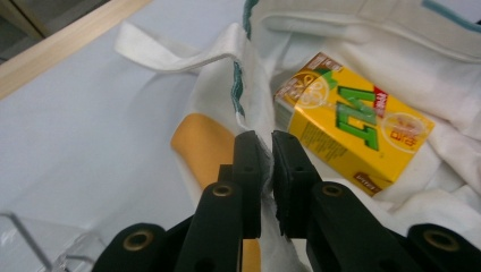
The physical width of the yellow carton at pixel x=363, y=132 comes out to 7 cm.
End to end, the yellow carton at pixel x=363, y=132 spans about 10 cm.
The depth of the yellow carton at pixel x=363, y=132 is 18 cm.
